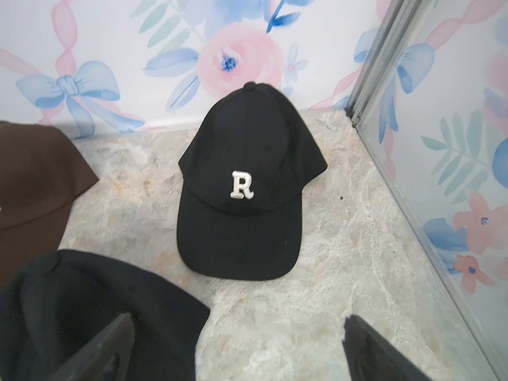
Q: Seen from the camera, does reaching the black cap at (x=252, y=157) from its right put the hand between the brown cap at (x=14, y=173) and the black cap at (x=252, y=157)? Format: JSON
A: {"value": "no"}
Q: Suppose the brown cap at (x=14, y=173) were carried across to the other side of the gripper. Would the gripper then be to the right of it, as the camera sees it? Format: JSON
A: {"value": "no"}
